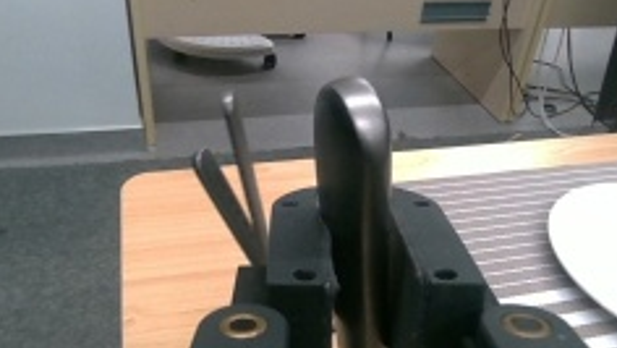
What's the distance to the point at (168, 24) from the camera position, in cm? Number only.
146.9
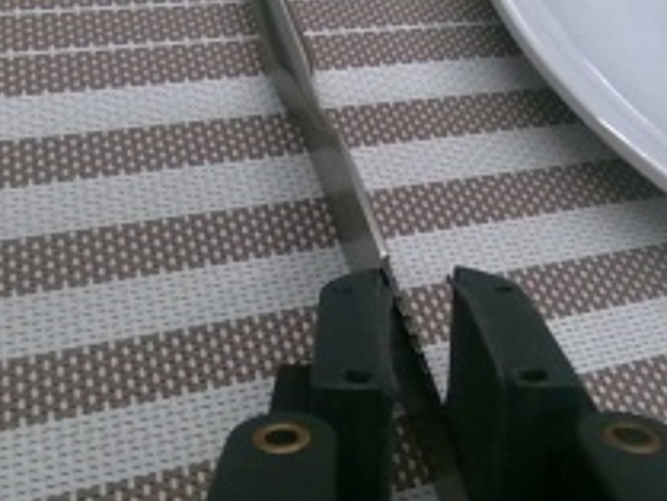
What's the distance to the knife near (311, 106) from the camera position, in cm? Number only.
14.2
